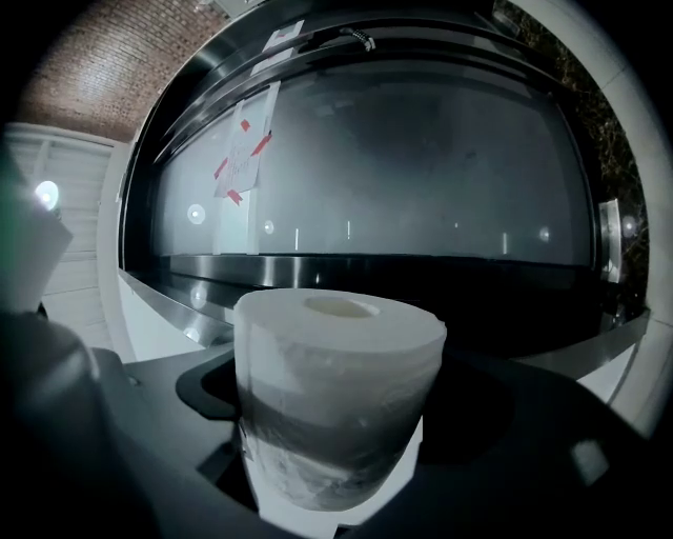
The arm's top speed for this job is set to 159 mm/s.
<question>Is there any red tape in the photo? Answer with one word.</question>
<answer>Yes</answer>
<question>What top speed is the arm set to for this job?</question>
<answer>159 mm/s</answer>
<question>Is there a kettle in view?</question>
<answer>No, there is no kettle in view.</answer>
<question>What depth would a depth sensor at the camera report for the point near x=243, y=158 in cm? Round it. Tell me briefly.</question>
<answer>46 cm, roughly.</answer>
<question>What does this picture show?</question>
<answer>A wide-angle view from a gripper shows a white paper roll in front of a dark, glossy panel with a sheet of paper taped to it.</answer>
